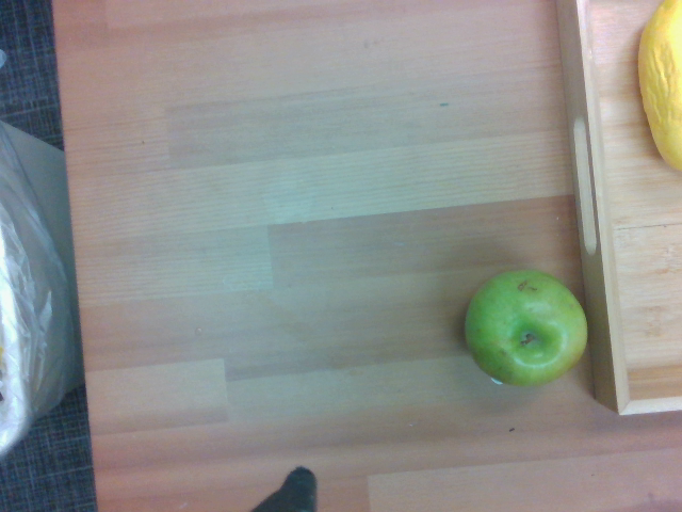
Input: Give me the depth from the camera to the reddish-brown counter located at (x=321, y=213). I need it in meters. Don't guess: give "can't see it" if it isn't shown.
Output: 0.439m.
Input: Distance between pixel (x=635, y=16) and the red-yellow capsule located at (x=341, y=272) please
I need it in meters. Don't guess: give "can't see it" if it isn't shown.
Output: can't see it
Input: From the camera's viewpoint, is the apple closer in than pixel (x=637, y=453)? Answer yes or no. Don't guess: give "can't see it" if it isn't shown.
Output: Yes.
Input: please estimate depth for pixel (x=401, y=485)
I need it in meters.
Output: 0.432m.
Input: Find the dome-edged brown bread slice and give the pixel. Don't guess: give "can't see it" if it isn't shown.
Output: can't see it
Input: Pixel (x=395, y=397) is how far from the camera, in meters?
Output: 0.434m.
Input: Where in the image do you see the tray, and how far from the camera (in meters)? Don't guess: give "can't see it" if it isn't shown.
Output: (x=586, y=213), 0.420m
